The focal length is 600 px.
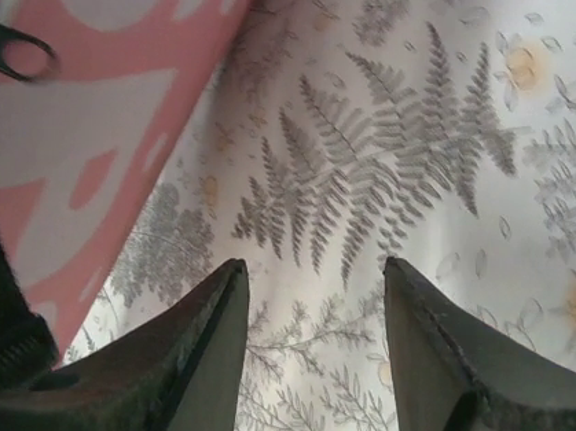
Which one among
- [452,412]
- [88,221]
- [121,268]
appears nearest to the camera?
[452,412]

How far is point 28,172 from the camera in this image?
5.99 inches

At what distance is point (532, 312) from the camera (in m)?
0.187

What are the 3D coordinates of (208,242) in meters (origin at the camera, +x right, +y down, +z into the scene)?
(-0.043, 0.014, 0.325)

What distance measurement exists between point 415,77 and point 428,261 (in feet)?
0.237

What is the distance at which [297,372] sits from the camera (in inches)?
10.45

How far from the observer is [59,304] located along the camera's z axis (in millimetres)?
226

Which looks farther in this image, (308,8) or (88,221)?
(308,8)

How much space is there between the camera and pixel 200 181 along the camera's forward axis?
13.26 inches

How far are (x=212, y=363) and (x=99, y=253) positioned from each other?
15.6 cm

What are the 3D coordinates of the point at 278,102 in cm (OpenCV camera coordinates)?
(-0.4, -5.6, 29.1)

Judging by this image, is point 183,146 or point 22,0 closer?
point 22,0

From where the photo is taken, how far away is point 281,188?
0.934 feet

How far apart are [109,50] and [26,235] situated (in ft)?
0.187

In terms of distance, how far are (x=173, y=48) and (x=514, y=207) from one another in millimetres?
132

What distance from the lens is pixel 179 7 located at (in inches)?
7.85

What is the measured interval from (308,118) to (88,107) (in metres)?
0.126

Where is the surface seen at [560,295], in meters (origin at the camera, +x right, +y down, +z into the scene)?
(0.085, 0.025, 0.181)

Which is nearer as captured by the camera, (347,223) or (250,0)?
(347,223)

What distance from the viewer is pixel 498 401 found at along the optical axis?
63mm

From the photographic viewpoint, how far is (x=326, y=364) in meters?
0.252

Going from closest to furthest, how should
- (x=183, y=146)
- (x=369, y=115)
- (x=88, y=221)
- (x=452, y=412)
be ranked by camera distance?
1. (x=452, y=412)
2. (x=88, y=221)
3. (x=369, y=115)
4. (x=183, y=146)

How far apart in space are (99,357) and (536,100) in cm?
16.2
